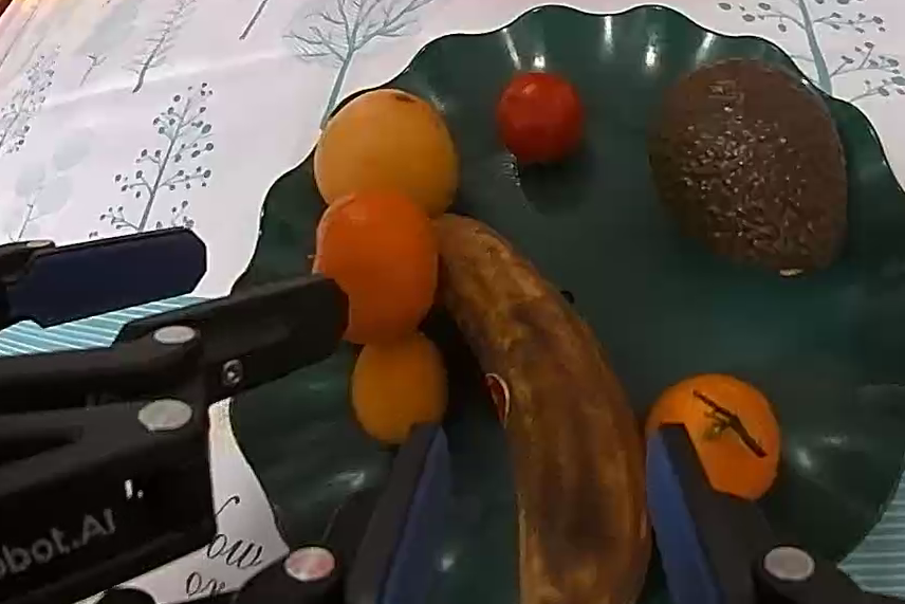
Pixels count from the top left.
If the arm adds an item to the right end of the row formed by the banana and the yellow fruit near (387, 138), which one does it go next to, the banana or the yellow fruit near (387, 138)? the banana
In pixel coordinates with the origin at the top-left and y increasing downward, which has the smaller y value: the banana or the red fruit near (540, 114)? the red fruit
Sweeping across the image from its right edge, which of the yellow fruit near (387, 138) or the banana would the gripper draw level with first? the banana
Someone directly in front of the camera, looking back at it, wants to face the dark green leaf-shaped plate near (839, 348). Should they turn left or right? left
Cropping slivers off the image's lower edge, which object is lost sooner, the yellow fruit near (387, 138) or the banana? the banana
